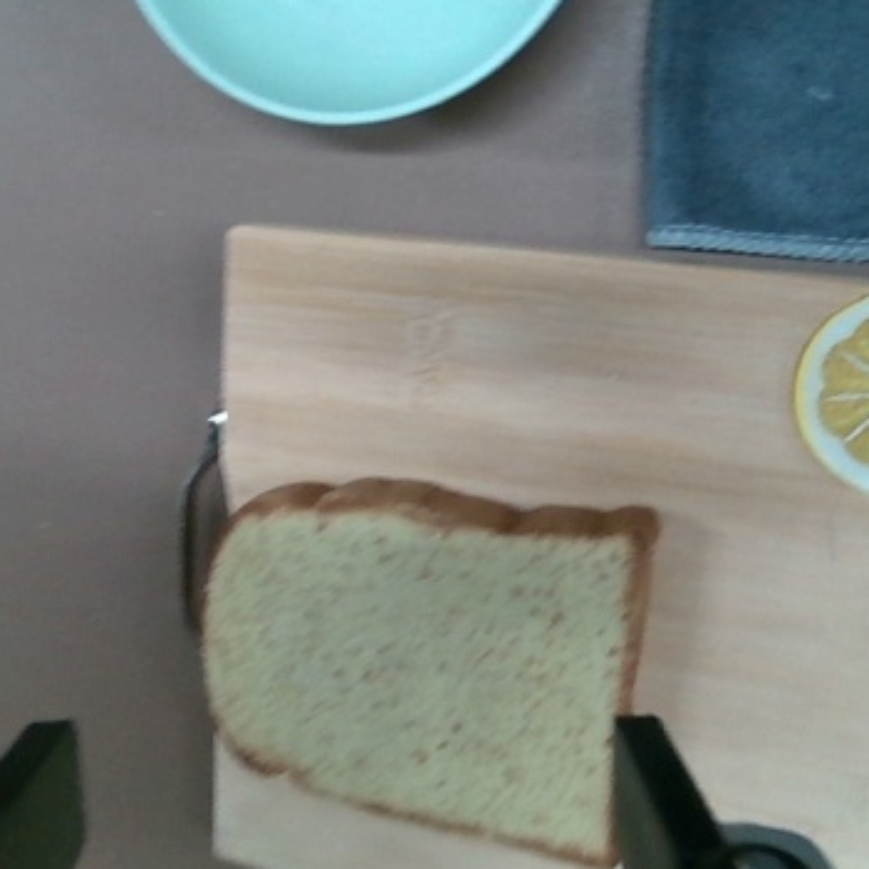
The estimated width of the bread near 419,644 is 140 millimeters.
The distance from the camera to the wooden board near 828,620 is 281 millimeters.
The actual distance between the bread near 419,644 and the wooden board near 828,620 is close to 123 millimeters.
